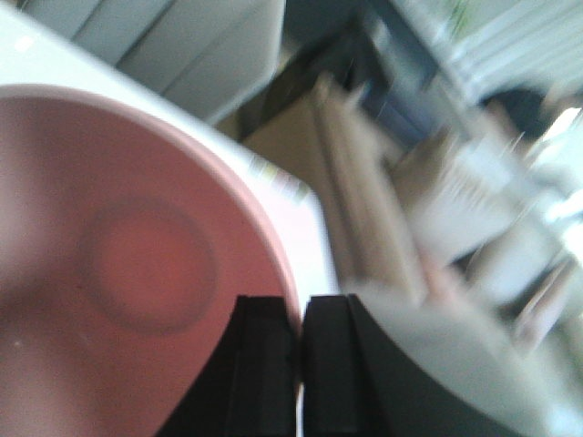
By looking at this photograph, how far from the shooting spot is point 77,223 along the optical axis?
0.517ft

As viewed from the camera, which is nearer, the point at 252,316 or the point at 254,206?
the point at 252,316

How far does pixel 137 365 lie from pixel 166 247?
4.3 centimetres

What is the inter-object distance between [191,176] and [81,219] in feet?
0.159

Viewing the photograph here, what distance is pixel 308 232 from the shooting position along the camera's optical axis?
2.620ft

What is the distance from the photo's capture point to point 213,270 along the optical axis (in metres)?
0.157

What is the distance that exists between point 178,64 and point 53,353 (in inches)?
38.40

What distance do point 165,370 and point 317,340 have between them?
8.8 centimetres

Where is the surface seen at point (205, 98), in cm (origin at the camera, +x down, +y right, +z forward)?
(-25.6, -19.6, 105.5)

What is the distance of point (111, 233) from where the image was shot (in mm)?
162

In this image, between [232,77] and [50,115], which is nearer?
[50,115]

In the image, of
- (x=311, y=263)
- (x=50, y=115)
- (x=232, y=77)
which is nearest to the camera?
(x=50, y=115)

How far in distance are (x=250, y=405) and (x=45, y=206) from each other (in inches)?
4.34

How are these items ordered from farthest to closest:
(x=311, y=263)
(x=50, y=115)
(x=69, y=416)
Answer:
(x=311, y=263) → (x=69, y=416) → (x=50, y=115)

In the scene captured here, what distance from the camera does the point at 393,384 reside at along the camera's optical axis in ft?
0.243

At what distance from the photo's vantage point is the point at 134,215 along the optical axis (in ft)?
0.521

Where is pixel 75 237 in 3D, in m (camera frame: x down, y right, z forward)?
(0.010, -0.075, 0.160)

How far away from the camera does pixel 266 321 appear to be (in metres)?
0.097

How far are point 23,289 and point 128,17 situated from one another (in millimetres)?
946

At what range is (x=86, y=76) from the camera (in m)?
0.580

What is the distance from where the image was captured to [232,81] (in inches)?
40.22

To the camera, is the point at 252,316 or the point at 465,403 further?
the point at 252,316

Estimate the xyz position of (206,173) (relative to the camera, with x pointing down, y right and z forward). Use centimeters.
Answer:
(-1.0, -2.5, 13.3)
